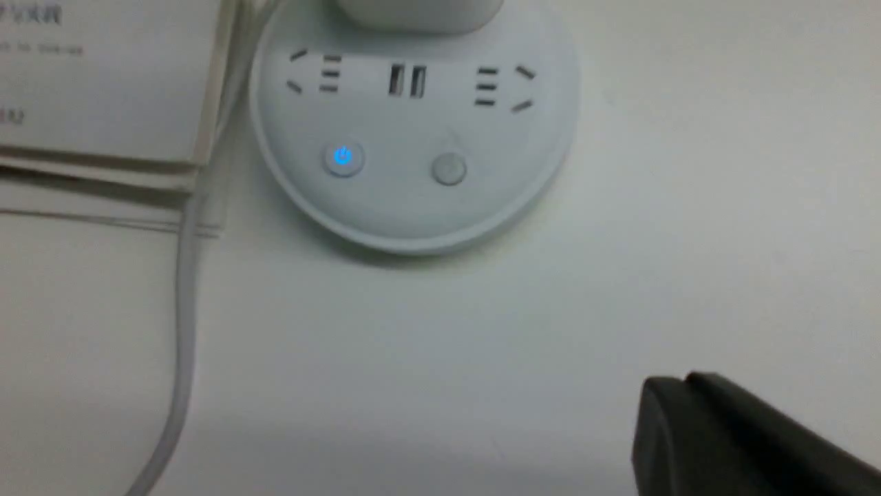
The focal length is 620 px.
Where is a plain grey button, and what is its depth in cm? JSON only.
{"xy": [449, 168], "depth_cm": 24.0}
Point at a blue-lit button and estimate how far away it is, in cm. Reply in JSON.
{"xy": [343, 158], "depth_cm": 24.4}
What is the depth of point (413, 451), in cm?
26.3
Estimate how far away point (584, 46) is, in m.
0.273
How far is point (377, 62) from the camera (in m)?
0.249
